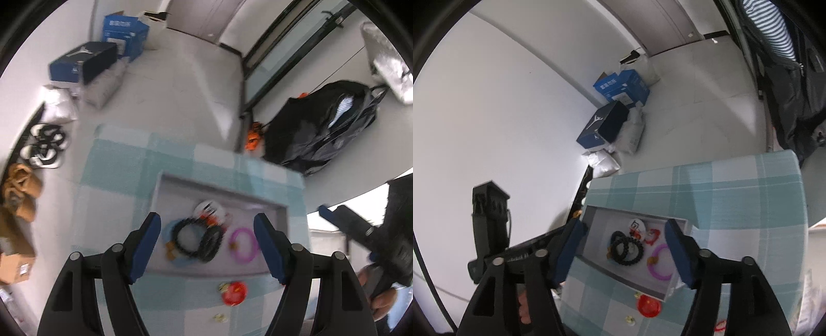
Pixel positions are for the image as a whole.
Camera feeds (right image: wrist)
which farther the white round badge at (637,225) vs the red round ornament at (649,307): The white round badge.
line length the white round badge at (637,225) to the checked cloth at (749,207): 0.17 metres.
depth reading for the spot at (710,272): 0.06 metres.
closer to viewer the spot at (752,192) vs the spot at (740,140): The spot at (752,192).
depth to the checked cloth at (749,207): 0.16 metres.
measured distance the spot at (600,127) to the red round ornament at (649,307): 0.91 metres.
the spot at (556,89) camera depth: 0.94 metres.
